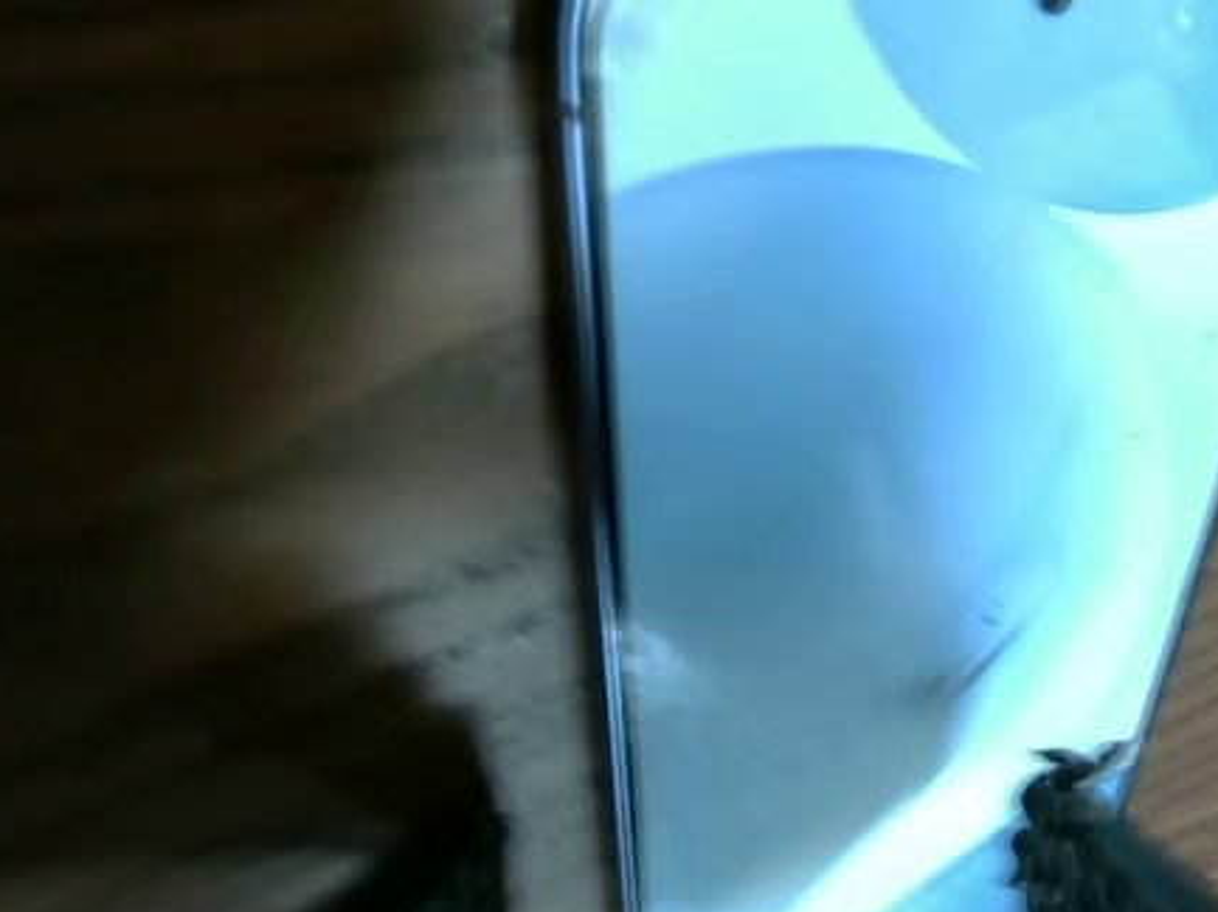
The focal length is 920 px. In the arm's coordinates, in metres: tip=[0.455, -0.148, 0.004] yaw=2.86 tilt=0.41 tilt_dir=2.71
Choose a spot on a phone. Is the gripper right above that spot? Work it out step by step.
Phone: pixel (943, 209)
Spot straight below the gripper: (709, 799)
Error right in the picture: about 0.019 m
Error up in the picture: about 0.061 m
Picture right, in the arm's axes = (cos(yaw), sin(yaw)) = (cos(2.86), sin(2.86)) = (-0.961, 0.278)
Picture up, in the arm's axes = (-sin(yaw), cos(yaw)) = (-0.278, -0.961)
Move = error right * picture right + error up * picture up = 0.019 * (-0.961, 0.278) + 0.061 * (-0.278, -0.961) = (-0.035, -0.053) m
New position = tip + move = (0.455, -0.148) + (-0.035, -0.053) = (0.420, -0.201) m
Distance to move = sqrt((-0.035)^2 + (-0.053)^2) = 0.064 m
Lined up (within 0.02 m)? 0.064 >= 0.02, so no
